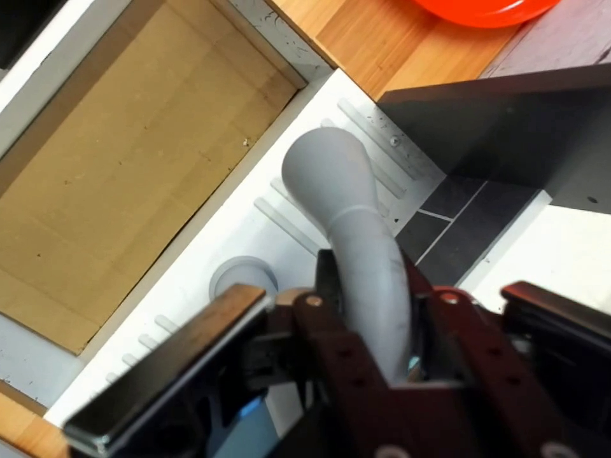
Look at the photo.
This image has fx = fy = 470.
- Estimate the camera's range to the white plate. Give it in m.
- No white plate in this image.
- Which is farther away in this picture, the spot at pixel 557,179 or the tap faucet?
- The spot at pixel 557,179.
